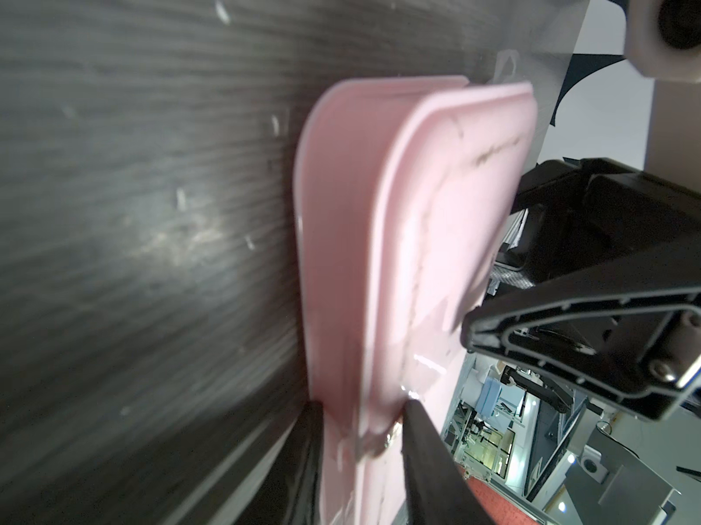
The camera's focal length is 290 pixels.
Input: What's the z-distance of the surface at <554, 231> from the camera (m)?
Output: about 0.143 meters
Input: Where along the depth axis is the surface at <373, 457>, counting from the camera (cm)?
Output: about 8.8 centimeters
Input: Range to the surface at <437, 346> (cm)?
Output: about 9.9 centimeters
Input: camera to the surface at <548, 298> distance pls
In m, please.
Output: about 0.089 meters
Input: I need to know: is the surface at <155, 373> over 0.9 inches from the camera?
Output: yes
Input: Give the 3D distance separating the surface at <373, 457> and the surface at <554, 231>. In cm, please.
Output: about 12.9 centimeters
